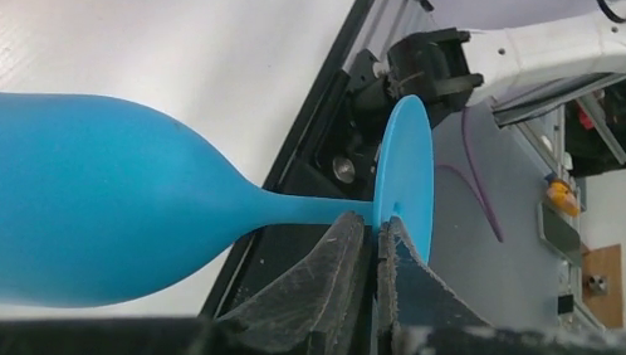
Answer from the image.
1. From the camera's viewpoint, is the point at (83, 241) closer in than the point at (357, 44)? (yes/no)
Yes.
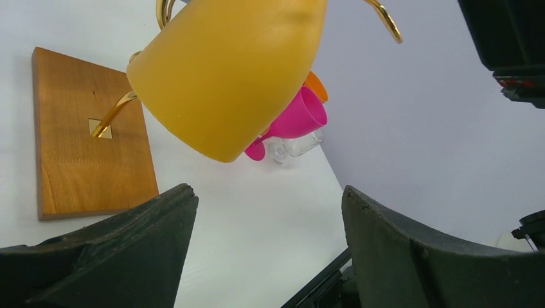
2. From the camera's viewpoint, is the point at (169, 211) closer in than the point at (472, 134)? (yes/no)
Yes.
